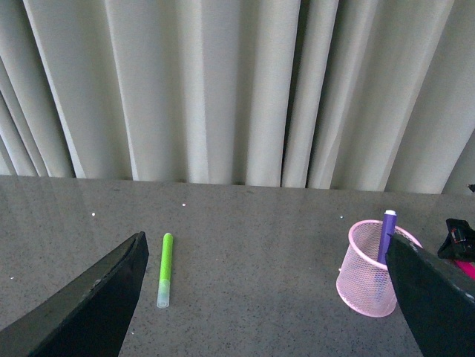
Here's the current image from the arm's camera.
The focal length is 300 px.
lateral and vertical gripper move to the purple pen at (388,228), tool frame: Right: 192mm, then down: 179mm.
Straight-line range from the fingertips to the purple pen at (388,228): 349mm.
